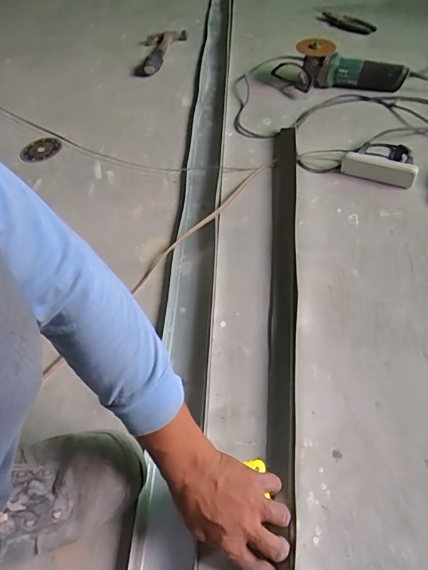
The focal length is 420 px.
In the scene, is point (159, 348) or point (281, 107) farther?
point (281, 107)

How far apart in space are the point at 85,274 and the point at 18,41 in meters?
1.701

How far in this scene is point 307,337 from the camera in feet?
2.105

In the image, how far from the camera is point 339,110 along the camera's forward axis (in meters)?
1.065

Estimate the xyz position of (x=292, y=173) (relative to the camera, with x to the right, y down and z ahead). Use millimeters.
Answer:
(164, -232, 885)

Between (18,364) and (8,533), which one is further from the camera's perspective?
(8,533)

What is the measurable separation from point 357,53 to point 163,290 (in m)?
0.922

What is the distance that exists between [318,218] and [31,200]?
623mm

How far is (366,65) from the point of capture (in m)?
1.085

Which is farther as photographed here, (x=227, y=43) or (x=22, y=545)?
(x=227, y=43)

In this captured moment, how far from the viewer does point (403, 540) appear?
1.549 ft

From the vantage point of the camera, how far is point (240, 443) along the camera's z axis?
55.7 cm

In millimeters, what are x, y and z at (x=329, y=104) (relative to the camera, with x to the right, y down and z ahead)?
(293, -456, 1077)

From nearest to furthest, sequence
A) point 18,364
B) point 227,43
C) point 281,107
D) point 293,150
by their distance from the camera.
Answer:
1. point 18,364
2. point 293,150
3. point 281,107
4. point 227,43

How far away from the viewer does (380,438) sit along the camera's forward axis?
0.548 m

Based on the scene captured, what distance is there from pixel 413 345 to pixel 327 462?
22.2 cm

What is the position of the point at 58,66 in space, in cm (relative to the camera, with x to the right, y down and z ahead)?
(-51.8, -72.7, 142.0)

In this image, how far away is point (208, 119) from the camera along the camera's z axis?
3.628 ft

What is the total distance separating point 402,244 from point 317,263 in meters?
0.164

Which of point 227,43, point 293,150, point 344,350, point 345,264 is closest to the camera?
point 344,350

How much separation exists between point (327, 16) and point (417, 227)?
1.051m

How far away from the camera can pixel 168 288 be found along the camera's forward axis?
75.0 cm

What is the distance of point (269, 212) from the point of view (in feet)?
2.684
